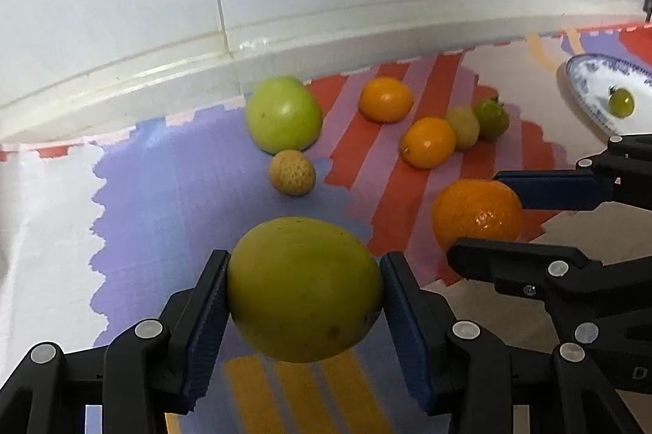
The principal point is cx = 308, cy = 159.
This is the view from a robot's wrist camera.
Q: so where's the green apple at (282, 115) relative to the camera? x, y, z please, in cm, axes x right, y down, z forward.
A: (-1.4, -2.8, 21.6)
